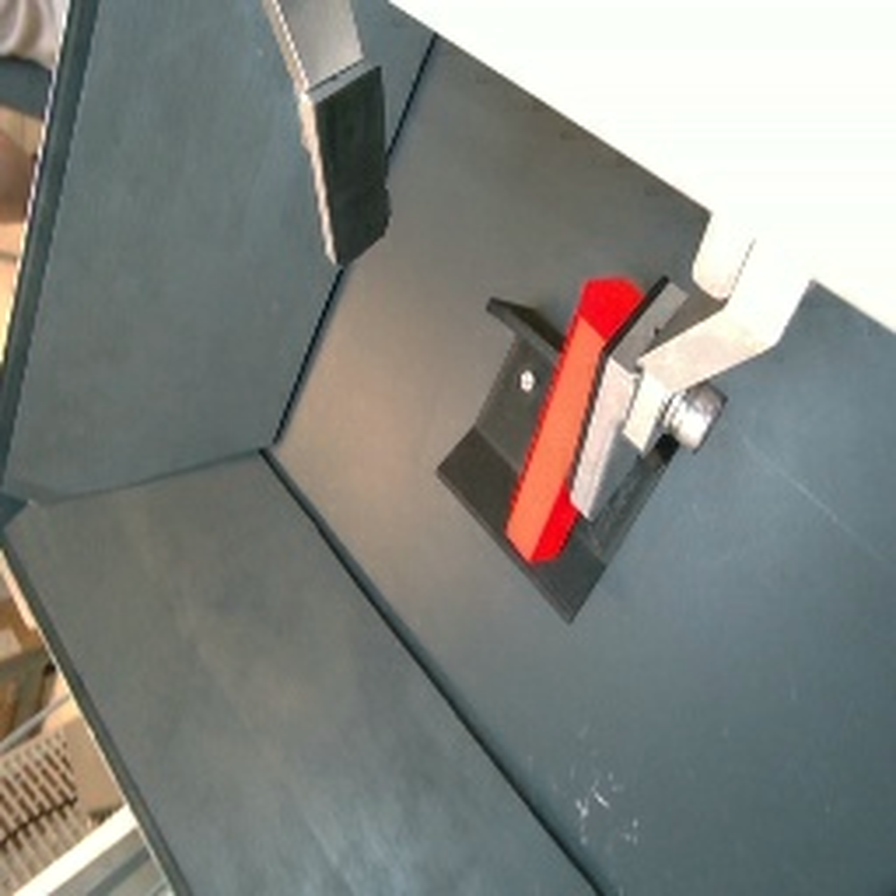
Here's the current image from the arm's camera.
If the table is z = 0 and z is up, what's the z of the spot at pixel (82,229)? 0.130 m
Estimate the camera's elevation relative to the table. 0.371 m
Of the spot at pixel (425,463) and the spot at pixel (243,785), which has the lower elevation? the spot at pixel (425,463)
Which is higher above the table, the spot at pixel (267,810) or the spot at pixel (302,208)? the spot at pixel (267,810)
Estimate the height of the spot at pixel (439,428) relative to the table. 0.000 m
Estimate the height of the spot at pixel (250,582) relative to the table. 0.051 m
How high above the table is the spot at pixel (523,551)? 0.038 m
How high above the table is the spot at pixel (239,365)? 0.038 m
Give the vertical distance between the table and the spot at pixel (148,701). 0.123 m
